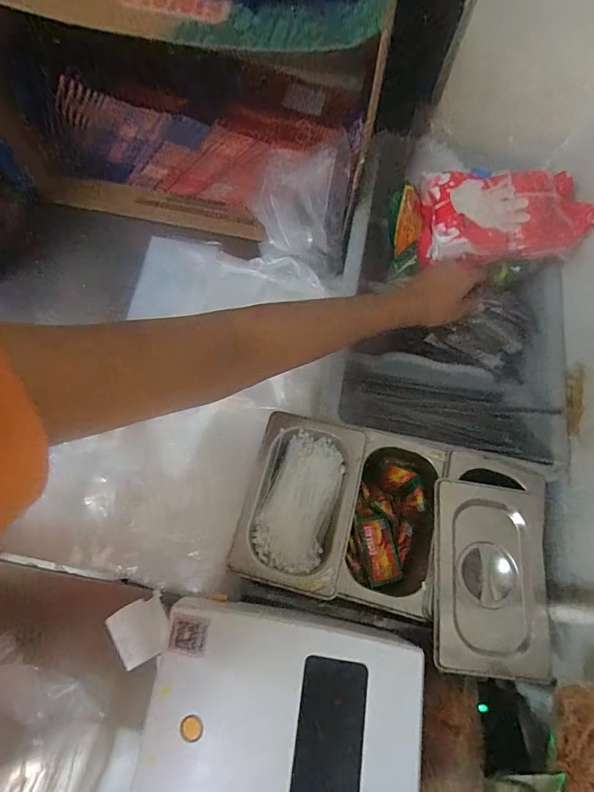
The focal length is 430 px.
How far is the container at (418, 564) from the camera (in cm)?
46.9
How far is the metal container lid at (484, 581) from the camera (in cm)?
42.8
